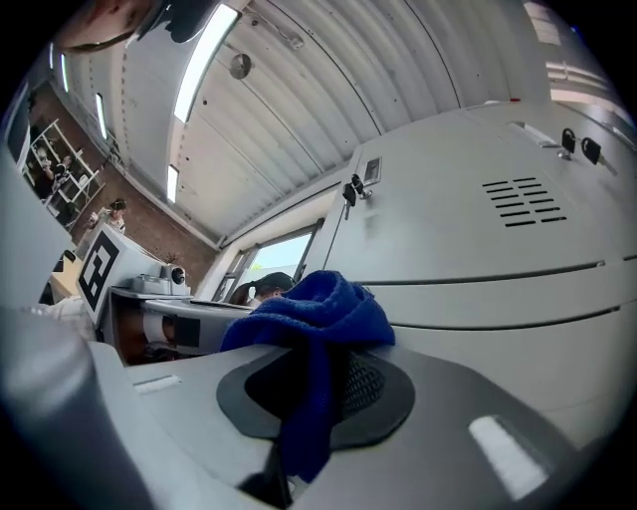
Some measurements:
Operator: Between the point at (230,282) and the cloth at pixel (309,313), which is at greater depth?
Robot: the point at (230,282)
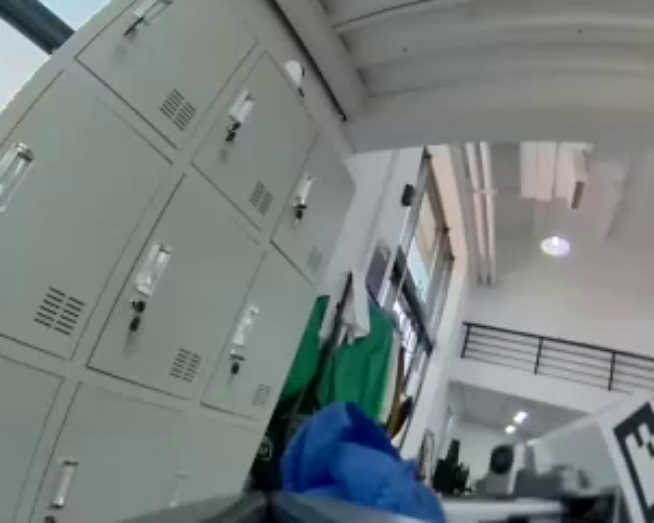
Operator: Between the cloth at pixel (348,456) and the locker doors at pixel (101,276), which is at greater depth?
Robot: the locker doors
